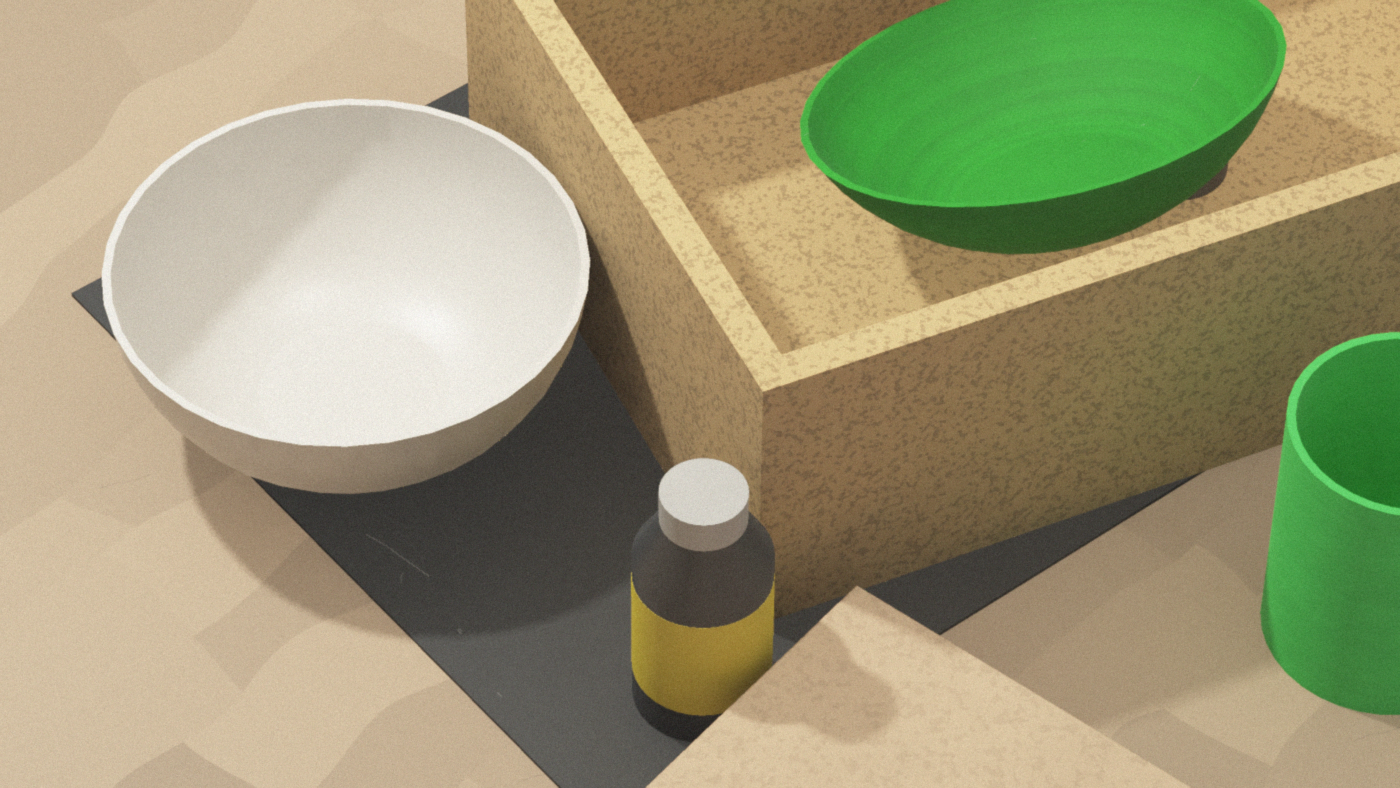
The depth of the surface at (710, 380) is 1.74 m.
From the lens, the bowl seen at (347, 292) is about 1.88 m away.
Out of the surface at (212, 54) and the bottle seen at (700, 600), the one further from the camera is the surface at (212, 54).
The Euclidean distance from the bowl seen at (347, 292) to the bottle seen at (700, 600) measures 0.25 m.
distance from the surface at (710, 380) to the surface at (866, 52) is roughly 0.22 m
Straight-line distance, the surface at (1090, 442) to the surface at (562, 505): 0.19 m.
